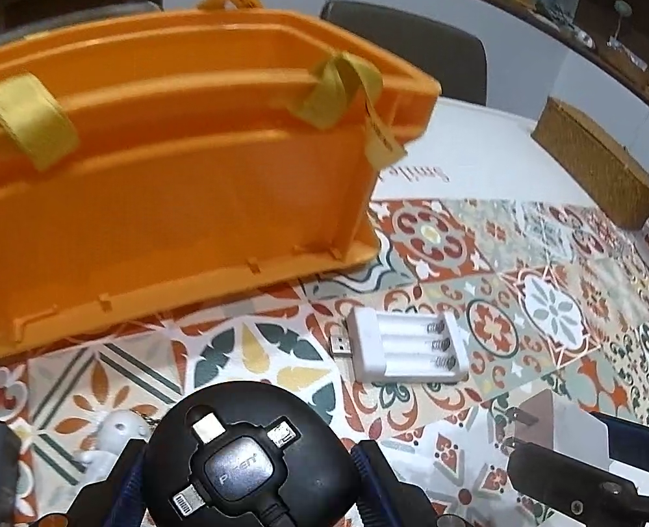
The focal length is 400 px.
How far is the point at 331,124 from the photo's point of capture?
0.181 metres

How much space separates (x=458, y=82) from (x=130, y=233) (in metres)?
0.713

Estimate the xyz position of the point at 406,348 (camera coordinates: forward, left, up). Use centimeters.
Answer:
(24.7, -5.3, -5.2)

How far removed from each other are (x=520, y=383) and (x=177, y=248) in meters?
0.250

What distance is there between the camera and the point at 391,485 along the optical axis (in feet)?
0.286

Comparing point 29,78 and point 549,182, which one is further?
point 549,182

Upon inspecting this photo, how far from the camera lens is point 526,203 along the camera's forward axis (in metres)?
0.464

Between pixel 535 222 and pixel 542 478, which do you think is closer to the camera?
pixel 542 478

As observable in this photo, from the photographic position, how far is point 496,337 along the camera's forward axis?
286 millimetres

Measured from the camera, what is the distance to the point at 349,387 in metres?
0.226

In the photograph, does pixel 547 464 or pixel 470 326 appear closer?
pixel 547 464

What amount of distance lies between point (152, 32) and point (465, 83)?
2.055 ft

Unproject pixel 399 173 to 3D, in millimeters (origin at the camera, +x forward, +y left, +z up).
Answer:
(418, -82, 98)

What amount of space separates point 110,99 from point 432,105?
163 millimetres

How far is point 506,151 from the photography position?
573 millimetres

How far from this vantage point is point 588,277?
1.303 feet

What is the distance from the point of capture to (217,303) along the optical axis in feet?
0.809

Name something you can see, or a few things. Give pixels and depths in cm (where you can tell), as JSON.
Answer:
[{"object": "round black cable hub", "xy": [250, 483]}, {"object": "orange bin", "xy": [152, 197], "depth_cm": 17.4}]
